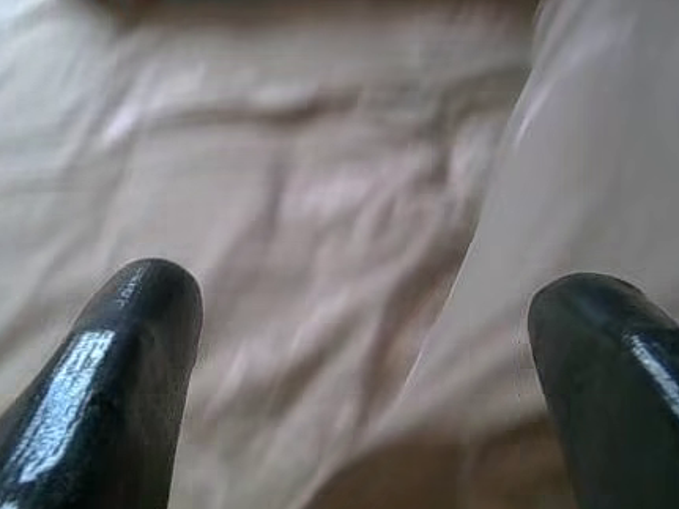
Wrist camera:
From the camera's point of view, which is nearer: the point at column 159, row 40 or the point at column 645, row 126? point at column 645, row 126
Camera distance of the point at column 503, row 268? Give it in cm. Number only. 32.9
I'm trying to tell which is farther from the camera, the point at column 304, row 103 or the point at column 25, row 330. point at column 304, row 103
What's the distance from my viewpoint to the point at column 380, row 385? Give it in cm. Number only. 37.3
How far away from the viewer does the point at column 104, row 435 sit? Give it in cm. Number only. 6.1
